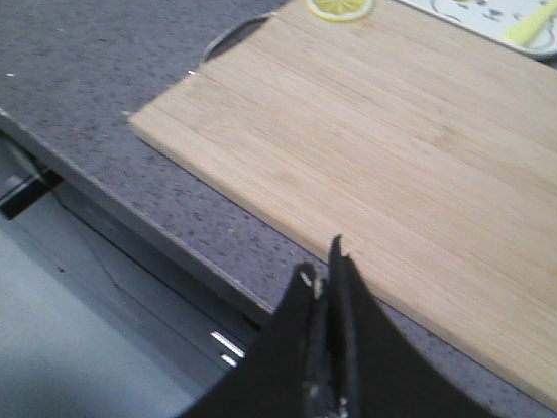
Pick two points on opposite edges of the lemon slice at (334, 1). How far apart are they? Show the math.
Physical size ~ 5.7 cm
Edge pixels: (307, 1), (372, 1)
Apparent size = 372 - 307 = 65 px
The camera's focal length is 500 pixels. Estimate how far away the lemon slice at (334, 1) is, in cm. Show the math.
Distance from the camera = focal length * physical size / apparent size = 500 * 5.7 / 65 = 43.8 cm
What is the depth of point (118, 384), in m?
1.01
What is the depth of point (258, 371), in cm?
7.2
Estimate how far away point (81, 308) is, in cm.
110.1
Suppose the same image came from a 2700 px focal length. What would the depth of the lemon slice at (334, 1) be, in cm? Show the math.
Distance from the camera = focal length * physical size / apparent size = 2700 * 5.7 / 65 = 236.8 cm
